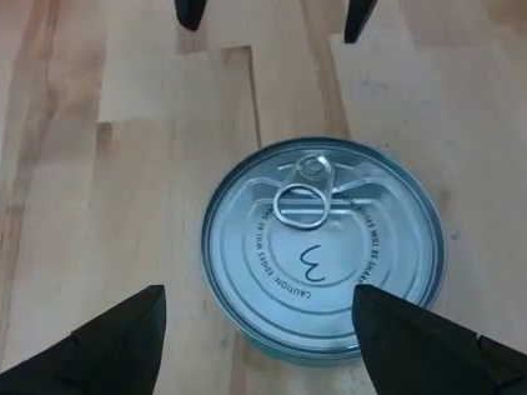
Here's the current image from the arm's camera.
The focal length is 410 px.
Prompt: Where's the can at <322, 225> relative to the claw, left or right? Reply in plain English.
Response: From the hand's current position, the can at <322, 225> is to the right.

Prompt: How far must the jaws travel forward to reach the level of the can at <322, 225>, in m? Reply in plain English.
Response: Along where the gripper points, the separation between its tips and the can at <322, 225> is 0.047 m.

